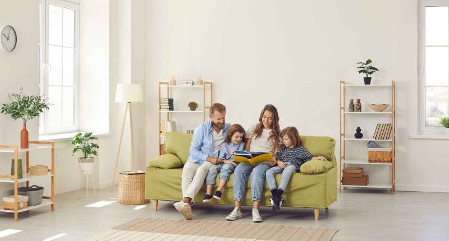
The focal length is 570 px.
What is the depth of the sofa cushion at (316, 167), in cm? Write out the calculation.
Edge pixels: (300, 167), (333, 167)
Actual size ≈ 29.8 cm
Size in the image = 333 - 300 = 33 px
Depth = focal length * actual size / size in the image = 570 * 29.8 / 33 = 514.7 cm
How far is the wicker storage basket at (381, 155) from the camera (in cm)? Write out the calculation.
Edge pixels: (367, 155), (392, 155)
Actual size ≈ 29.4 cm
Size in the image = 392 - 367 = 25 px
Depth = focal length * actual size / size in the image = 570 * 29.4 / 25 = 670.3 cm
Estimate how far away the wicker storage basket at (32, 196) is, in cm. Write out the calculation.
Edge pixels: (18, 193), (43, 193)
Actual size ≈ 24.3 cm
Size in the image = 43 - 18 = 25 px
Depth = focal length * actual size / size in the image = 570 * 24.3 / 25 = 554.0 cm
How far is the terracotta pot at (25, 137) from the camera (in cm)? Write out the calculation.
Edge pixels: (24, 122), (24, 148)
Actual size ≈ 24.7 cm
Size in the image = 148 - 122 = 26 px
Depth = focal length * actual size / size in the image = 570 * 24.7 / 26 = 541.5 cm
